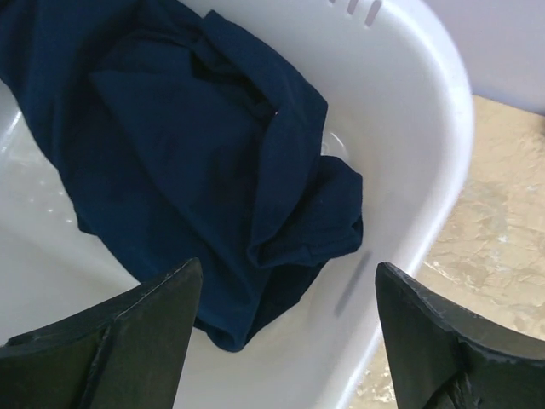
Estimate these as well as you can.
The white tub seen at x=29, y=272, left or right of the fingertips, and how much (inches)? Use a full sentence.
The side offset from the fingertips to the white tub seen at x=29, y=272 works out to 9.1 in left.
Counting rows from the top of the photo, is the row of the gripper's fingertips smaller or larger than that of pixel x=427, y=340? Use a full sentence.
The row number is smaller for the gripper's fingertips.
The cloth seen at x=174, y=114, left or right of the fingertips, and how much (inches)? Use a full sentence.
The side offset from the fingertips to the cloth seen at x=174, y=114 works out to 3.2 in left.
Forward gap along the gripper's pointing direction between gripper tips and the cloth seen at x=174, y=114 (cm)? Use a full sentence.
Moving straight along its axis, the tool tip reaches the level of the cloth seen at x=174, y=114 after 12.8 cm.
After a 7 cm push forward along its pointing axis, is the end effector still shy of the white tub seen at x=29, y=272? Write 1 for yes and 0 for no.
1
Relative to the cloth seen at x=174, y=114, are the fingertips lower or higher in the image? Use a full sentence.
The fingertips are lower in the image.
